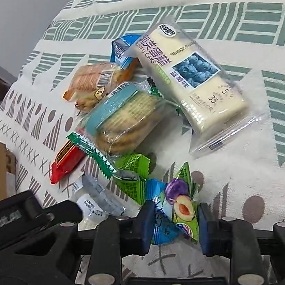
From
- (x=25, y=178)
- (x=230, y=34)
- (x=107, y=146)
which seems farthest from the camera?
(x=25, y=178)

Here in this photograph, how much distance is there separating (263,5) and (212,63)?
101 mm

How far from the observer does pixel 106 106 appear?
0.649ft

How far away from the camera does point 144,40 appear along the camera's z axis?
0.218 meters

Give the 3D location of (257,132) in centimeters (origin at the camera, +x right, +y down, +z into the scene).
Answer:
(8.1, -0.7, 16.7)

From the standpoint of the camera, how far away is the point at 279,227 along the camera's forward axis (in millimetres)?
81

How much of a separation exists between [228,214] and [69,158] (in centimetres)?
17.4

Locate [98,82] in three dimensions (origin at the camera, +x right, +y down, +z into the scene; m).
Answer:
(-0.050, -0.066, 0.275)

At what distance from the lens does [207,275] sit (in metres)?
0.146

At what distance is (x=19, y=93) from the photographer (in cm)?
42.7

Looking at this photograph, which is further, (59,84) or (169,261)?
(59,84)

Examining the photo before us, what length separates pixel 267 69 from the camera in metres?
0.181

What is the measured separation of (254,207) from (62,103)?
273mm

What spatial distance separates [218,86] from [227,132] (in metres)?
0.035

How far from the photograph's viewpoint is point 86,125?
0.652ft

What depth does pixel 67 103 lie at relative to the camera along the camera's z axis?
322mm
